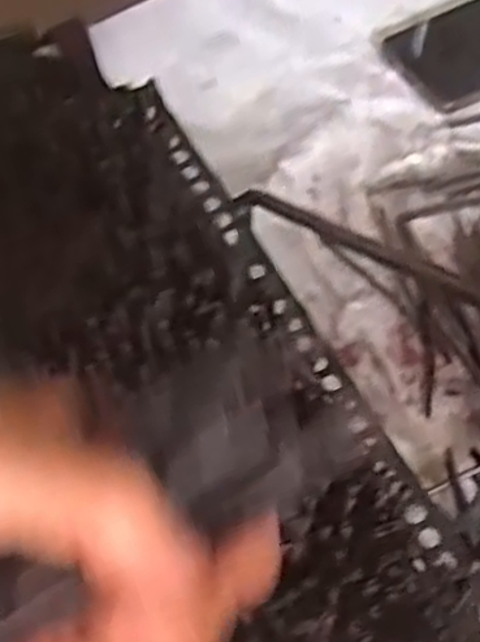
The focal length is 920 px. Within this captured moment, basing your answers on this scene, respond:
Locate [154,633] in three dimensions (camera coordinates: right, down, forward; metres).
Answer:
(-0.019, 0.070, 0.200)

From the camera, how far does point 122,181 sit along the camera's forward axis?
43.5 cm

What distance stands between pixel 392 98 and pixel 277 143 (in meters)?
0.09

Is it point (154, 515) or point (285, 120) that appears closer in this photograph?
point (154, 515)

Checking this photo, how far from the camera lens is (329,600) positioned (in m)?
0.32

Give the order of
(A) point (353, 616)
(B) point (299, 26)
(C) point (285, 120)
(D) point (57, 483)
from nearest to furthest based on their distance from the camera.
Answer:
1. (D) point (57, 483)
2. (A) point (353, 616)
3. (C) point (285, 120)
4. (B) point (299, 26)

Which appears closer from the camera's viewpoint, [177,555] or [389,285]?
[177,555]

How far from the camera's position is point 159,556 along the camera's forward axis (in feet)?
0.64

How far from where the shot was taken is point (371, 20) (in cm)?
70.7

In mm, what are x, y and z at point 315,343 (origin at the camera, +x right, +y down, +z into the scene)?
(34, 10, 416)

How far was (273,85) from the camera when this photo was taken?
657mm

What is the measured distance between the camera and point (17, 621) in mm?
194

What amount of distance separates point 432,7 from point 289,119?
17.2cm

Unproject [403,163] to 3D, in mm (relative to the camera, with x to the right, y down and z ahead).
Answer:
(107, -101, 614)

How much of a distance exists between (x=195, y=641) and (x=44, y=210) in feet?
0.89

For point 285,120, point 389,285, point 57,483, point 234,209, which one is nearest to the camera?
point 57,483

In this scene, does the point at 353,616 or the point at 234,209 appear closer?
the point at 353,616

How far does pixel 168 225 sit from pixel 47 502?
23.9 centimetres

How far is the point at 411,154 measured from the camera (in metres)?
0.62

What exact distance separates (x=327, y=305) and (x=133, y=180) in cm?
15.5

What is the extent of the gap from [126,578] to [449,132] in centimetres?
50.2

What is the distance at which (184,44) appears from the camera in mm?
661

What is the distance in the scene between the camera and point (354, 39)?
0.69 metres
